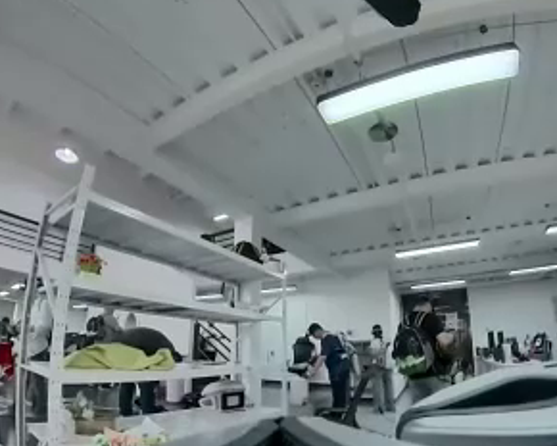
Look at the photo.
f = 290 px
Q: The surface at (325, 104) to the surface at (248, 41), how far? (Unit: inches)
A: 24.4
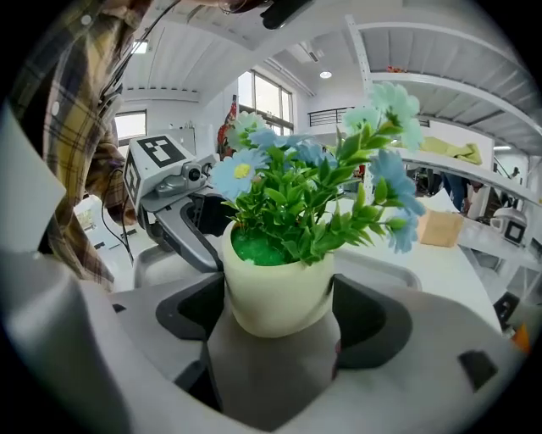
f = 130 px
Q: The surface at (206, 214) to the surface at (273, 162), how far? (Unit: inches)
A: 5.9
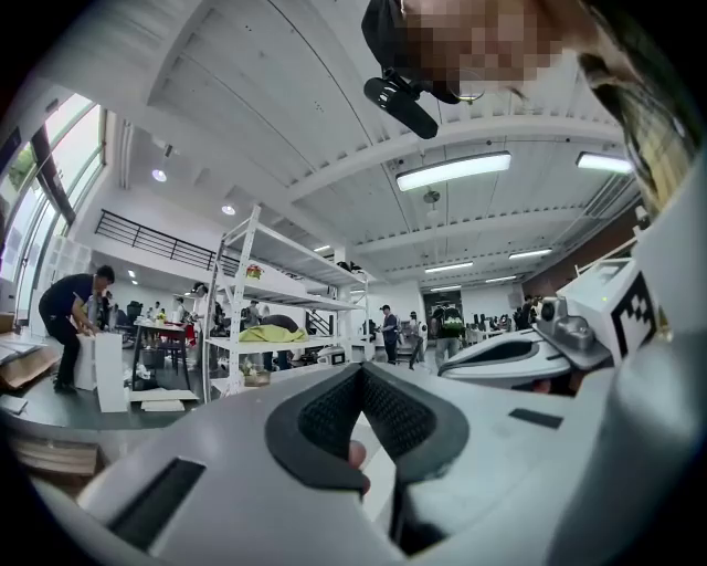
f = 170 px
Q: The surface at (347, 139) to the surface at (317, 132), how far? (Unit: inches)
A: 12.1
